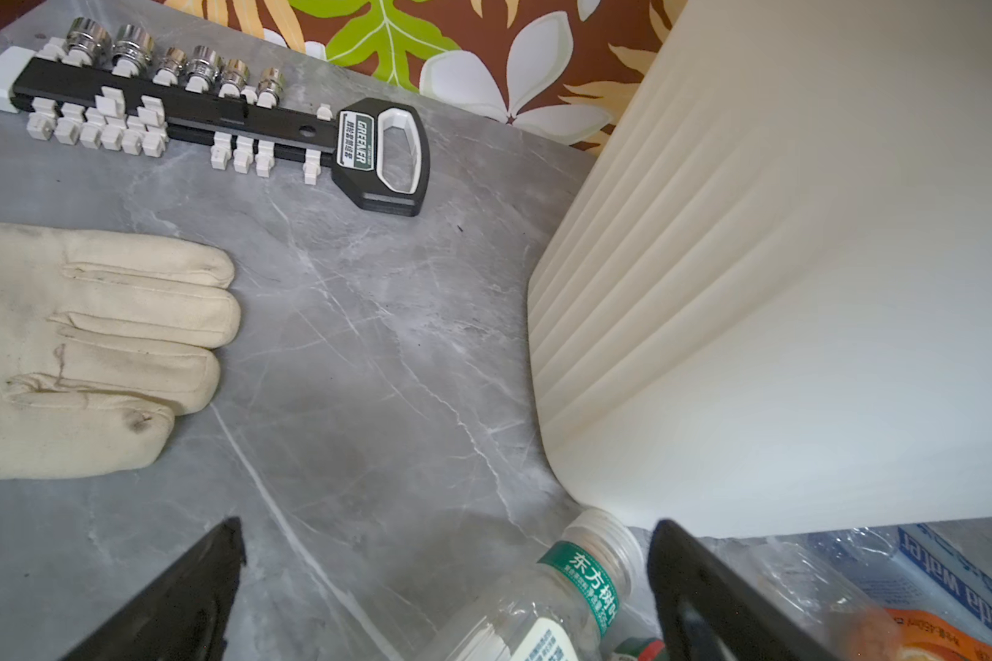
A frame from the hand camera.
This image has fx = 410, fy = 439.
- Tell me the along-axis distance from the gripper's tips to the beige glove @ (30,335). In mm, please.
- ~125 millimetres.
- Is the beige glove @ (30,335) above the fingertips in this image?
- Yes.
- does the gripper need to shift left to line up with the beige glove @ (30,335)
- Yes.
